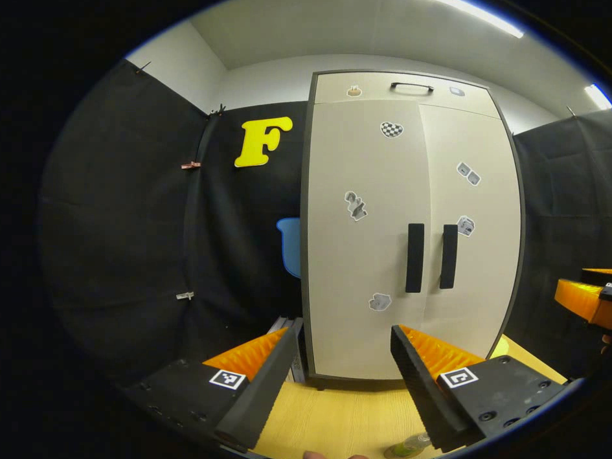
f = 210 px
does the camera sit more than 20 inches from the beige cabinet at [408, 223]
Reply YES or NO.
NO
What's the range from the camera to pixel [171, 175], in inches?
roughly 32.0 inches
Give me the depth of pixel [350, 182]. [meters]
roughly 0.393 meters
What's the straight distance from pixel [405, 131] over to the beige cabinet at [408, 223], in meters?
roughly 0.224 meters
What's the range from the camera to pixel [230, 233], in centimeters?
roughly 95.3 centimeters
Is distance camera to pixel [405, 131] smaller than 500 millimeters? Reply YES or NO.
YES
